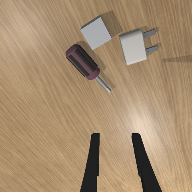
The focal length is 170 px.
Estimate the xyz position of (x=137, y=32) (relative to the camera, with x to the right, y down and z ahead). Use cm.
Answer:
(5.3, -8.0, 20.9)

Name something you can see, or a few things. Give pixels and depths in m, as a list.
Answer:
- screwdriver (85, 64): 0.225 m
- charger (135, 45): 0.215 m
- block (95, 32): 0.200 m

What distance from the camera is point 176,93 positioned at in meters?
0.276

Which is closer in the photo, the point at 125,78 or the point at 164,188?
the point at 125,78

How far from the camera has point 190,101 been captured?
11.21 inches

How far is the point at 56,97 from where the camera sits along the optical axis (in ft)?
0.918

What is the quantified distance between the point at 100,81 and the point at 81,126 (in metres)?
0.108

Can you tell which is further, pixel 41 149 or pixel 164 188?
pixel 164 188

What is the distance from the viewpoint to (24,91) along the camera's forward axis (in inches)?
10.77

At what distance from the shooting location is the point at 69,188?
0.416 metres

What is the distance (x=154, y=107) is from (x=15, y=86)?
0.236m

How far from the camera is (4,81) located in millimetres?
264

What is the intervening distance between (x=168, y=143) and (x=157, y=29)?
0.228 meters

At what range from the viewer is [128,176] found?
392 millimetres

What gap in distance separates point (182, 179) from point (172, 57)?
1.047 feet

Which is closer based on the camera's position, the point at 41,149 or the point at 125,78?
the point at 125,78

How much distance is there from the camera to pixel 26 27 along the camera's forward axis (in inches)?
8.80

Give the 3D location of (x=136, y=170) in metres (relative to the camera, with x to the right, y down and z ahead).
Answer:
(0.094, 0.171, 0.381)
